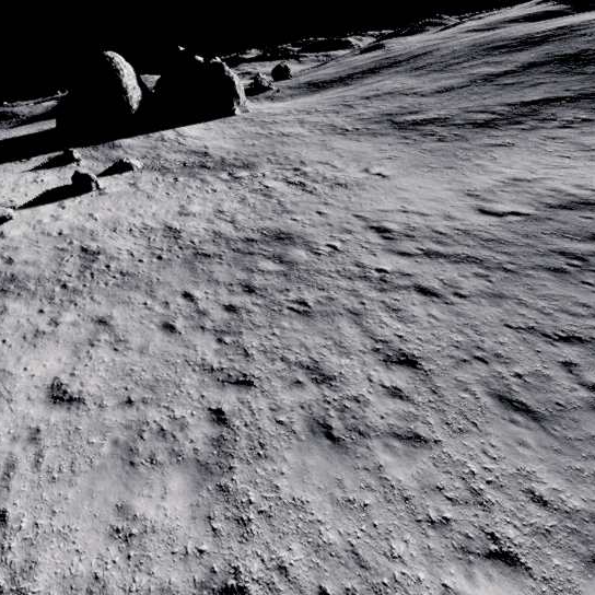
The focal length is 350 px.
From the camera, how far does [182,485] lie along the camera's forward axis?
6831 mm

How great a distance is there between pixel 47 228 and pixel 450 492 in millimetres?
19885

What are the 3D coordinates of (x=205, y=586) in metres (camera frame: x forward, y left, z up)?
(5.53, 1.44, -4.48)

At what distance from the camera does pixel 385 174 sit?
20855 millimetres

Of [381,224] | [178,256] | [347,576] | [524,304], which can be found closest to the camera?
[347,576]

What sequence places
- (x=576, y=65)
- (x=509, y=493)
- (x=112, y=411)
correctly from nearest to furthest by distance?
(x=509, y=493)
(x=112, y=411)
(x=576, y=65)

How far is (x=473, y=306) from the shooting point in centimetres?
1033

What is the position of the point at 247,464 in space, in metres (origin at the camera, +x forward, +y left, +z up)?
(7.07, 1.00, -3.33)

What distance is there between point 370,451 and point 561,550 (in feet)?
10.3

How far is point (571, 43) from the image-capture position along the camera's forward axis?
39705 mm

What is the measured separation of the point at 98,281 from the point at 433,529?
13.0 metres

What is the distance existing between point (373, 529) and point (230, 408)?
151 inches

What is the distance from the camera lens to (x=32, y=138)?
33.1 metres

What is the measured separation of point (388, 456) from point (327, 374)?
2.41 m

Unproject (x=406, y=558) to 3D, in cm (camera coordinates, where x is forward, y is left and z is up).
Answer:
(562, -170, -408)

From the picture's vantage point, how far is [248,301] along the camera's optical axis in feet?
38.2

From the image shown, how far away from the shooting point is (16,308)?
11.8 metres

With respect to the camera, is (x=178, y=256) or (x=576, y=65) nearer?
(x=178, y=256)

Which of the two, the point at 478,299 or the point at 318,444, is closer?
the point at 318,444

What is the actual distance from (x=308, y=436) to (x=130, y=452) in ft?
12.4

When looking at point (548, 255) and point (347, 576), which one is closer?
point (347, 576)

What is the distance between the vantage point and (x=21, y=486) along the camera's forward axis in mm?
6945

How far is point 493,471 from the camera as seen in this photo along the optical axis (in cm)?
657
